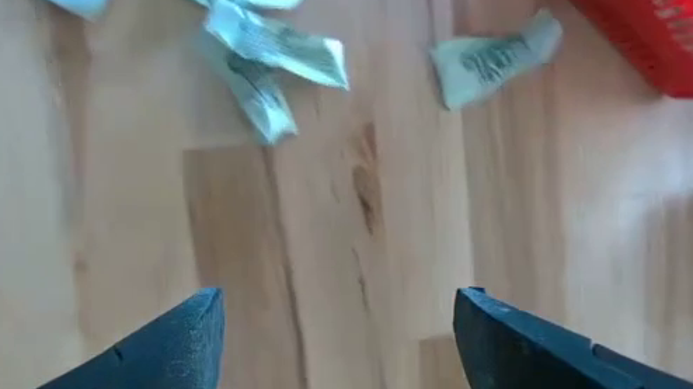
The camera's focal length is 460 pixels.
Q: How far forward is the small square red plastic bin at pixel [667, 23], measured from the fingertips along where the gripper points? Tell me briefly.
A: Around 4.7 in to go.
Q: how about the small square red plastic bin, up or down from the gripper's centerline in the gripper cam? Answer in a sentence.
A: Move the hand up.
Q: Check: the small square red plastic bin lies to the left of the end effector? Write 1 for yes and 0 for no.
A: 0
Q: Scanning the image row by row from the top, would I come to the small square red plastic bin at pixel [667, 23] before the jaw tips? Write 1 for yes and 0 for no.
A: 1.
